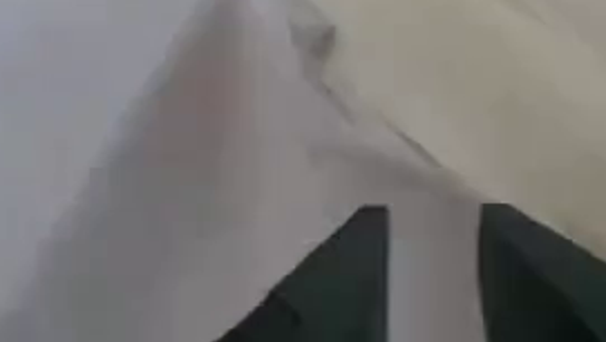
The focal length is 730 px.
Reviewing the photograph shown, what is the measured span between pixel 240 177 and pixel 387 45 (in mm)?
48

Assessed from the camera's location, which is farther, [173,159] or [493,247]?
[173,159]

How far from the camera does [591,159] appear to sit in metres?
0.164

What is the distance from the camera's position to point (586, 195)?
0.536 feet

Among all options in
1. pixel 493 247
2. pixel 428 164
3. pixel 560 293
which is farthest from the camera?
pixel 428 164

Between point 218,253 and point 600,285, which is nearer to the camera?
point 600,285

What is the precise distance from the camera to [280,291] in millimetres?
75

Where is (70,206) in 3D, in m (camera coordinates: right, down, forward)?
(-0.057, 0.008, 0.185)

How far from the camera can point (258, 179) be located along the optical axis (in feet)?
0.584

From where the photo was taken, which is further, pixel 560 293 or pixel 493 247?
pixel 493 247

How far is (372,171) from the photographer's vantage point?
173 mm

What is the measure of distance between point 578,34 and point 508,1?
19 millimetres

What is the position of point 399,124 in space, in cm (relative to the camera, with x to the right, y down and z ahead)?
(2.3, -1.1, 17.4)

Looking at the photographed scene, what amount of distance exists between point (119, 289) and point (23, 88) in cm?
5.8

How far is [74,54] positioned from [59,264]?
0.174ft

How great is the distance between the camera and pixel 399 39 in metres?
0.176

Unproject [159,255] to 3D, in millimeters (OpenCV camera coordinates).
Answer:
(-34, 20, 180)

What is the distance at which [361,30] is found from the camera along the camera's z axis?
178 millimetres

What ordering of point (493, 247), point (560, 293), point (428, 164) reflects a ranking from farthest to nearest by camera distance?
1. point (428, 164)
2. point (493, 247)
3. point (560, 293)

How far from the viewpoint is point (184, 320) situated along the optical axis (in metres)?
0.177

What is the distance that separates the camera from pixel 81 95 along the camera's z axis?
188mm

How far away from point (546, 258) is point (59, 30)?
0.492 feet

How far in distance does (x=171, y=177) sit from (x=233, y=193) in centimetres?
1.6
